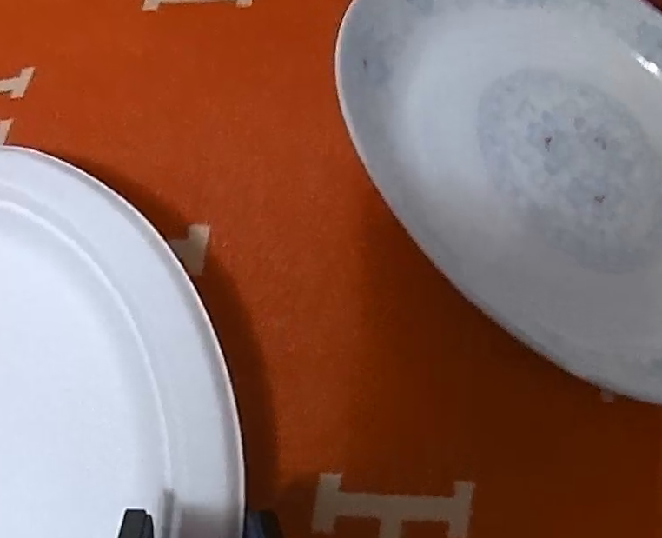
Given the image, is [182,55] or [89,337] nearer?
[89,337]

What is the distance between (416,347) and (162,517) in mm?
86

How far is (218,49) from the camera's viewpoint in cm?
19.2

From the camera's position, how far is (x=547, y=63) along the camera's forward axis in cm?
19.1

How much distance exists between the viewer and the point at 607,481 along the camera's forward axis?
144 millimetres

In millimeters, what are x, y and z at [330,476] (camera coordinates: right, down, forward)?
(1, 56, 138)

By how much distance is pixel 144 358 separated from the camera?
131 millimetres

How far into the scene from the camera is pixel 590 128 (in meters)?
0.183

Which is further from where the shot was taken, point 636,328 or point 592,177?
point 592,177

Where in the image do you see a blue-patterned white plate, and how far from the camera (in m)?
(560, 162), 0.175 m

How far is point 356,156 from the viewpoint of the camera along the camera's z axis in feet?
0.578

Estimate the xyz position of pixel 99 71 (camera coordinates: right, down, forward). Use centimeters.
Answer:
(-8.5, -8.3, 18.7)

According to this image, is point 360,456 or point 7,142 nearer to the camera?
point 360,456

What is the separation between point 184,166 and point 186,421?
0.289 feet

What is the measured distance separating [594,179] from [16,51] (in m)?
0.236

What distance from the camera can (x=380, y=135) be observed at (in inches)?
6.01

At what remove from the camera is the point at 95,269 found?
0.139 m

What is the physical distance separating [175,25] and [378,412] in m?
0.167
